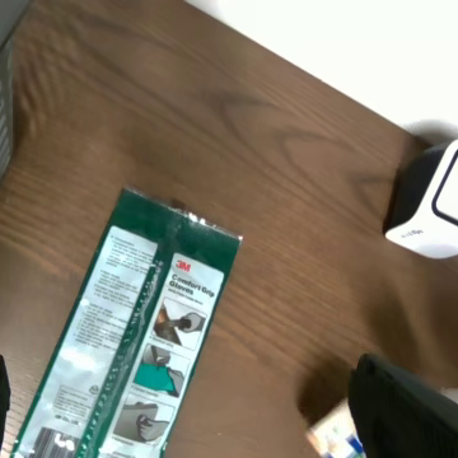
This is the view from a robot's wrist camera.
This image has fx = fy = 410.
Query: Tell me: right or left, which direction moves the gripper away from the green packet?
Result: Right
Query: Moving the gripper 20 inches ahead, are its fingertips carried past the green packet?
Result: Yes
